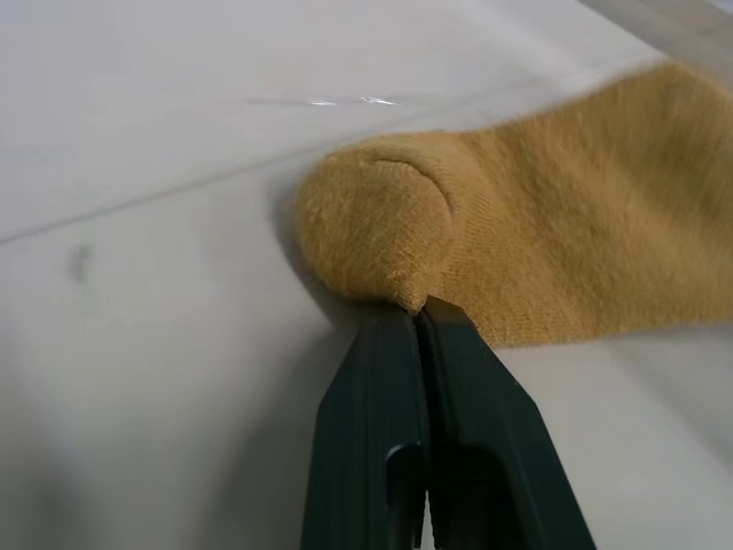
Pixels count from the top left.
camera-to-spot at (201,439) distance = 3.1 inches
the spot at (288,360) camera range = 3.6 inches
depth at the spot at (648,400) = 4.1 inches
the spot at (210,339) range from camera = 3.6 inches
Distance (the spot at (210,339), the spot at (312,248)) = 1.2 inches
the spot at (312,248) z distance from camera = 4.0 inches
